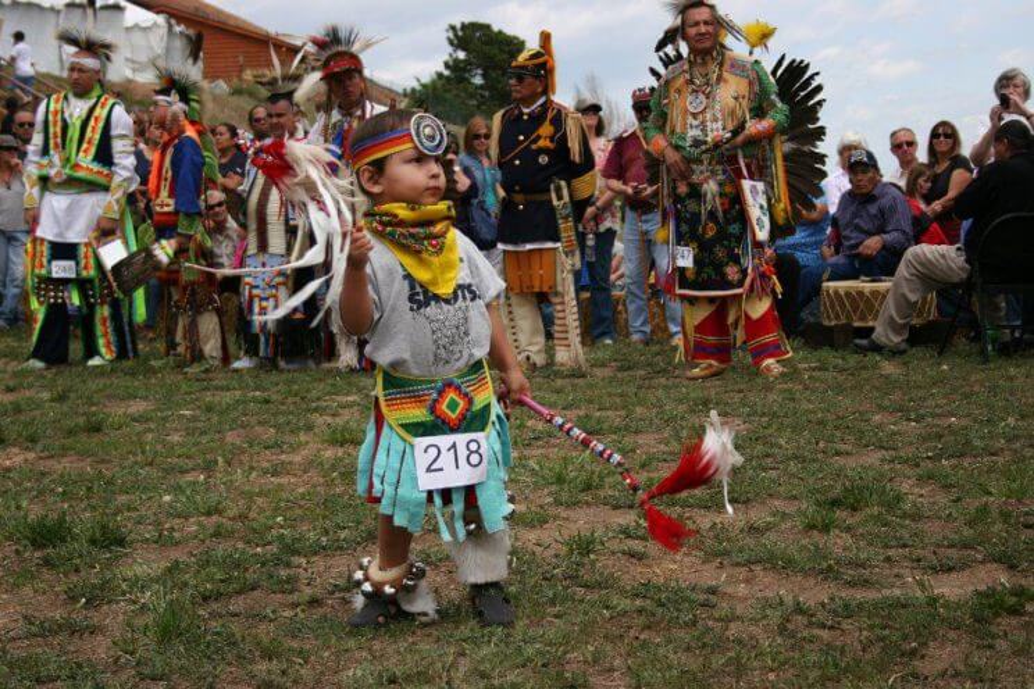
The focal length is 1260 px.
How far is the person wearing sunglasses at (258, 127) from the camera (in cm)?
1008.6
